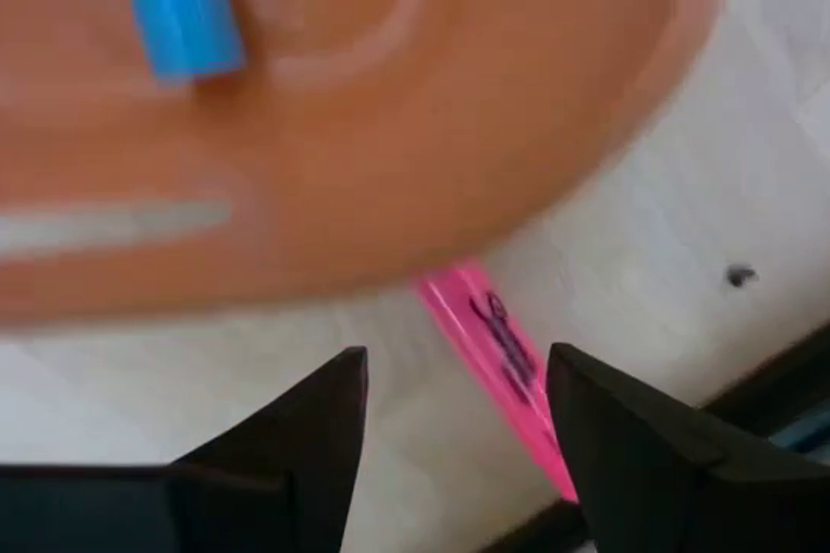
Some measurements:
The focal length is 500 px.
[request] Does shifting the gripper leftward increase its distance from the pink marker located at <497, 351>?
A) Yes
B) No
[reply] A)
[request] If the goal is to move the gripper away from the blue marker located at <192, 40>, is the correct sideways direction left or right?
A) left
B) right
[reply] B)
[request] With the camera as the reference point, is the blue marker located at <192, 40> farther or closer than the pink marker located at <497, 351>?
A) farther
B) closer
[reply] B)
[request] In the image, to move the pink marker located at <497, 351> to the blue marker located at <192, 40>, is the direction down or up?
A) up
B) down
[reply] A)
